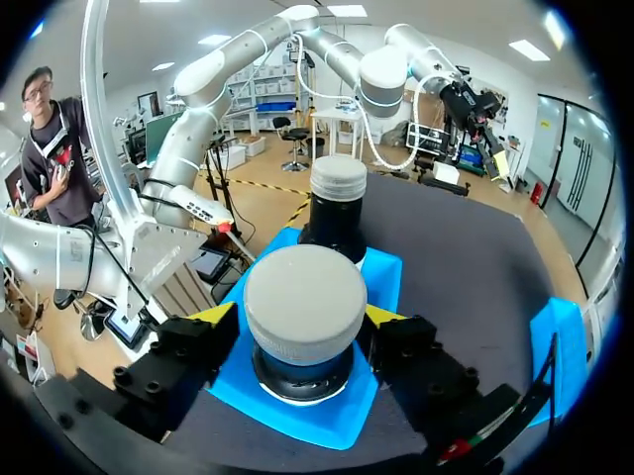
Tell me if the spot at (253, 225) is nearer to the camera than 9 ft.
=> Yes.
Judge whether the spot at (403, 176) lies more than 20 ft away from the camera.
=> No.
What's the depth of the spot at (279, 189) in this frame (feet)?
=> 7.1
